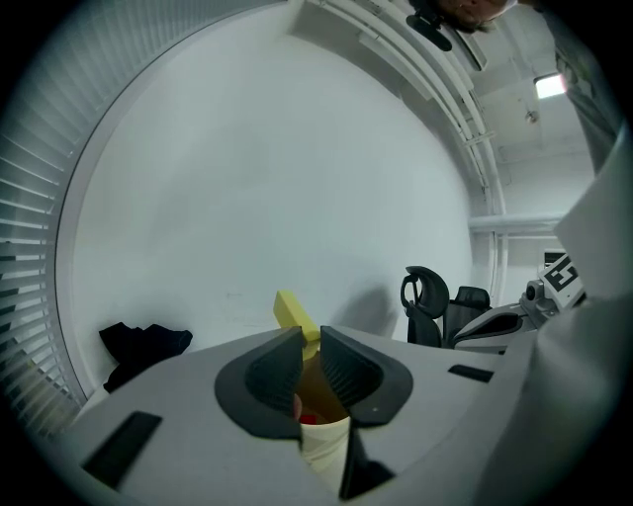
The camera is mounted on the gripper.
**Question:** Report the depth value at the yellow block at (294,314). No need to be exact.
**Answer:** about 124mm

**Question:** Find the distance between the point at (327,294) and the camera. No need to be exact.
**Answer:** about 569mm

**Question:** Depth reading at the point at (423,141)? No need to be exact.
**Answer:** about 1014mm

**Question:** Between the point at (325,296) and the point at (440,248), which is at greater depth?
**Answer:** the point at (440,248)

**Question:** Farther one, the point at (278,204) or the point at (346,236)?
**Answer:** the point at (346,236)

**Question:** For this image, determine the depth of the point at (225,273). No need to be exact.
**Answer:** about 415mm

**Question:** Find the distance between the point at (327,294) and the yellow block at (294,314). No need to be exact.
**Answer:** about 464mm

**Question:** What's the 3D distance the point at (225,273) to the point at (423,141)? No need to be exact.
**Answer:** about 1805mm

